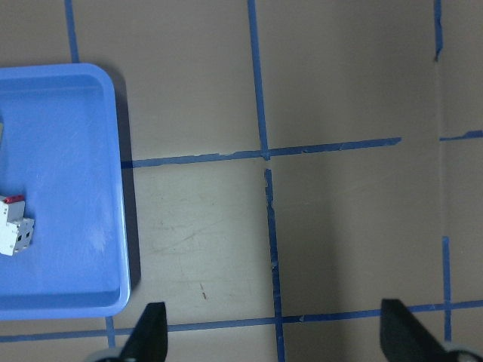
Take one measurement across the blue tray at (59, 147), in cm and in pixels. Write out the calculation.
Actual size ≈ 33.4 cm
Opposite edges: (64, 65), (64, 317)
Size in the image = 317 − 65 = 252 px
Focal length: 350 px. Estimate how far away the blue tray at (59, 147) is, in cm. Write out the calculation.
Depth = focal length × actual size / size in the image = 350 × 33.4 / 252 = 46.4 cm
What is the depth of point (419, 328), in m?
0.12
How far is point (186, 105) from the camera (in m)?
0.47
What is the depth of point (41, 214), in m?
0.48
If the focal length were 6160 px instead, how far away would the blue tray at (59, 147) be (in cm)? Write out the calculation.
Depth = focal length × actual size / size in the image = 6160 × 33.4 / 252 = 816.4 cm
